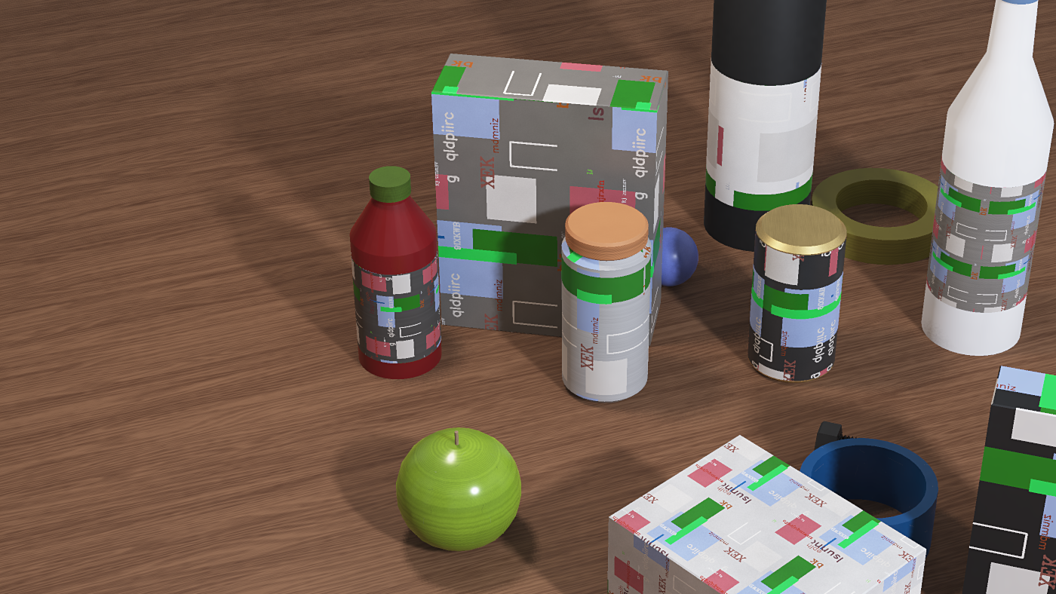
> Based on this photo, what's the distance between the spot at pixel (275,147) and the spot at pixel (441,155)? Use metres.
Approx. 0.36 meters.
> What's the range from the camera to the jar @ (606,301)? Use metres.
Approx. 1.40 meters.
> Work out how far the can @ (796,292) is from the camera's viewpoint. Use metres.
Approx. 1.42 meters.
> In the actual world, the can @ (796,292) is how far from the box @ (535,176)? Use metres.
Approx. 0.21 meters.
